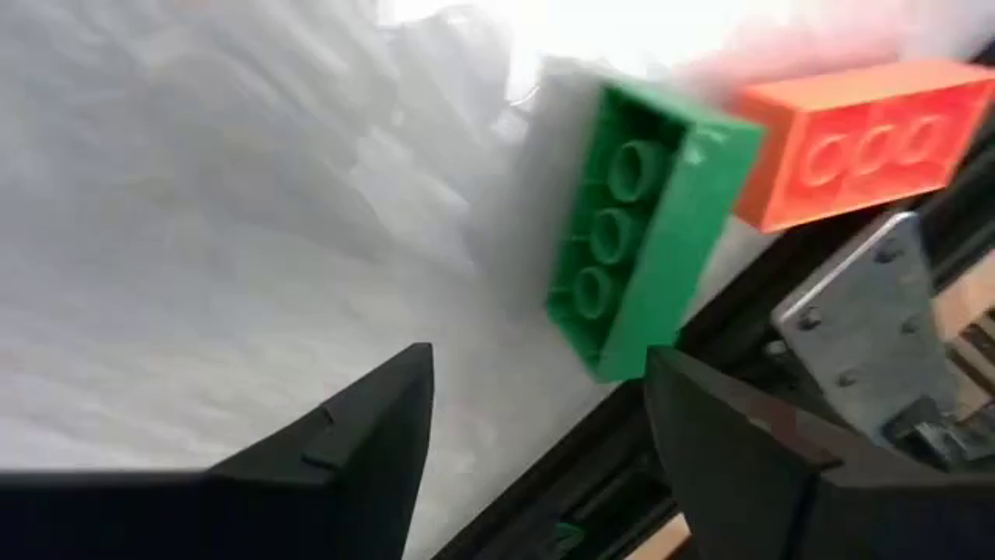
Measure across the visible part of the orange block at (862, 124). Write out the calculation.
Actual size ~ 3.7 cm
Endpoints: (854, 70), (875, 204)
Size in the image = sqrt((875 - 854)**2 + (204 - 70)**2) = 136 px
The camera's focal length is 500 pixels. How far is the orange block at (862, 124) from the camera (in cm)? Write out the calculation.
Distance from the camera = focal length * actual size / size in the image = 500 * 3.7 / 136 = 13.6 cm
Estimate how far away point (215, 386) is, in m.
0.126
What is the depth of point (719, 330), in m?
0.171
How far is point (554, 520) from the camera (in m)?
0.191
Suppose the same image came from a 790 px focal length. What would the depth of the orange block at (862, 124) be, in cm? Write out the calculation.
Distance from the camera = focal length * actual size / size in the image = 790 * 3.7 / 136 = 21.5 cm
